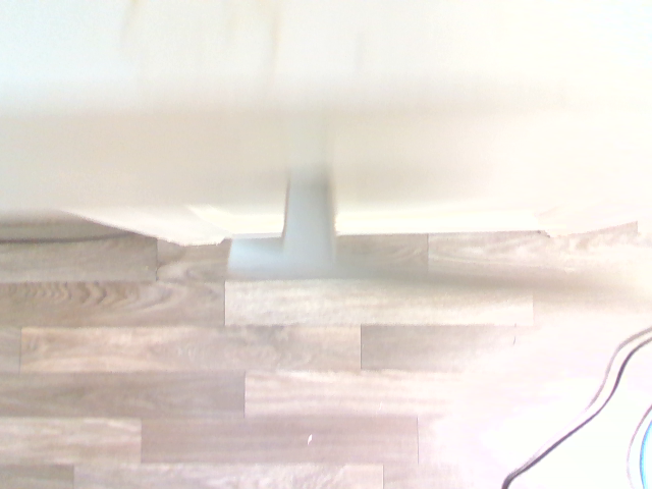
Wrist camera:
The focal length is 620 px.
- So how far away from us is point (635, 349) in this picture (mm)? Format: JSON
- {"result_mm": 877}
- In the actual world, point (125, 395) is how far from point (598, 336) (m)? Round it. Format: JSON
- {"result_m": 0.68}
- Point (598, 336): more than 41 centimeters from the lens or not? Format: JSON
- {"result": true}
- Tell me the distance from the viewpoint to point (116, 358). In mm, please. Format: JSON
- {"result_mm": 903}
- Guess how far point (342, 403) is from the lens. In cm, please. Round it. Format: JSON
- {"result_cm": 89}
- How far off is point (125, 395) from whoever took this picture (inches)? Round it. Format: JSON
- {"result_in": 36}
